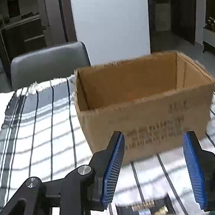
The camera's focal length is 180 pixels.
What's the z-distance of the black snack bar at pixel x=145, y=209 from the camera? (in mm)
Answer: About 259 mm
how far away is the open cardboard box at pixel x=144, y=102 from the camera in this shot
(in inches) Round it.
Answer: About 10 in
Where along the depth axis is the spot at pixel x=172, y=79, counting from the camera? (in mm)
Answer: About 409 mm
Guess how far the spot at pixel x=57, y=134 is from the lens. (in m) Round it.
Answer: About 0.46 m
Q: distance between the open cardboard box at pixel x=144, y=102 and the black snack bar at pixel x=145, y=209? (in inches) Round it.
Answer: About 7 in
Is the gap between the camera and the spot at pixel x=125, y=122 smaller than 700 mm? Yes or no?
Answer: Yes
